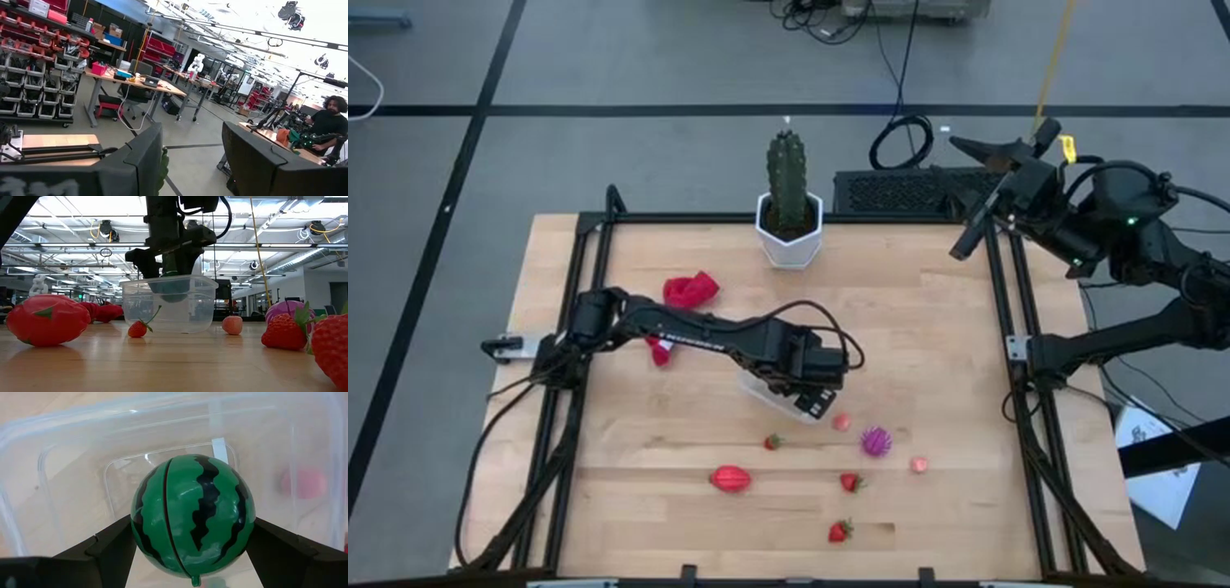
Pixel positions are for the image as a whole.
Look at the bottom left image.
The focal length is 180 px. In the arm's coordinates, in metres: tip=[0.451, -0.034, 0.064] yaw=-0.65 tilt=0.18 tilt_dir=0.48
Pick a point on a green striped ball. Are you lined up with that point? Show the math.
Green striped ball: pixel (193, 517)
Going straight down, the gripper lands at: (191, 522)
Offset right in the picture ≈ -0.005 m
Offset up in the picture ≈ 0.015 m
Picture right, in the arm's axes = (cos(yaw), sin(yaw)) = (cos(-0.65), sin(-0.65)) = (0.796, -0.605)
Picture up, in the arm's axes = (-sin(yaw), cos(yaw)) = (0.605, 0.796)
Move = offset right * picture right + offset up * picture up = -0.005 * (0.796, -0.605) + 0.015 * (0.605, 0.796) = (0.005, 0.015) m
New position = tip + move = (0.451, -0.034) + (0.005, 0.015) = (0.456, -0.019) m
Length of the move = sqrt(0.005^2 + 0.015^2) = 0.016 m
Lined up (within 0.02 m)? 0.016 < 0.02, so yes
